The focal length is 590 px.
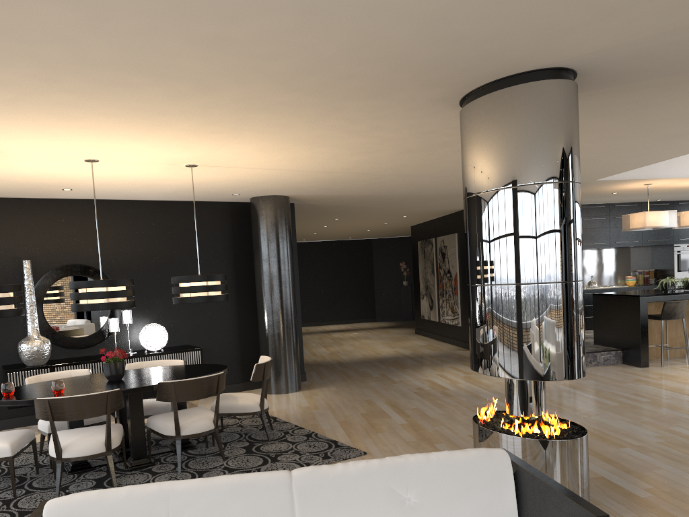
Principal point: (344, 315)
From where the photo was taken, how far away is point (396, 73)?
134 inches

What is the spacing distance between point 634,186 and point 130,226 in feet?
24.8

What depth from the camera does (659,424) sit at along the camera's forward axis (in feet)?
18.8

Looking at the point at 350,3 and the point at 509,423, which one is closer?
the point at 350,3

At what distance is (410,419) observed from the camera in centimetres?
646

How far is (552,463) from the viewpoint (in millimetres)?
3624

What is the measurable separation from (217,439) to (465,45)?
3.75 metres

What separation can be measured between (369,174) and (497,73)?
336cm

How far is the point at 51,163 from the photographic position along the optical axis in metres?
5.27

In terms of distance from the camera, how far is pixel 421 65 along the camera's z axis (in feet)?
10.8

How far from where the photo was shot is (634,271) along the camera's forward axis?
1280 cm

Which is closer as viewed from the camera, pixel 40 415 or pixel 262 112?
pixel 262 112

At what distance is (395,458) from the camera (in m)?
2.57

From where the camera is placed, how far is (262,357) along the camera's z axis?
624 cm

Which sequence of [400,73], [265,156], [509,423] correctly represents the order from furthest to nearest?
1. [265,156]
2. [509,423]
3. [400,73]

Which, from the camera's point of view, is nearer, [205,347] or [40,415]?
[40,415]

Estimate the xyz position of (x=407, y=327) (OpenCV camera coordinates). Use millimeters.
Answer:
(1803, 345, 17026)

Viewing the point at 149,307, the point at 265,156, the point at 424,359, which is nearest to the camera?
the point at 265,156

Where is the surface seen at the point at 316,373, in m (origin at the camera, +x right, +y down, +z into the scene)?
(-0.46, 0.97, 9.81)

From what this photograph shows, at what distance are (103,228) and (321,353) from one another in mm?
5737

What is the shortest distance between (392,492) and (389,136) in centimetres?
335

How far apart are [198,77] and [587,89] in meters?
2.52

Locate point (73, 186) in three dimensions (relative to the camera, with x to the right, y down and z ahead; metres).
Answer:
(-2.97, -1.41, 6.49)
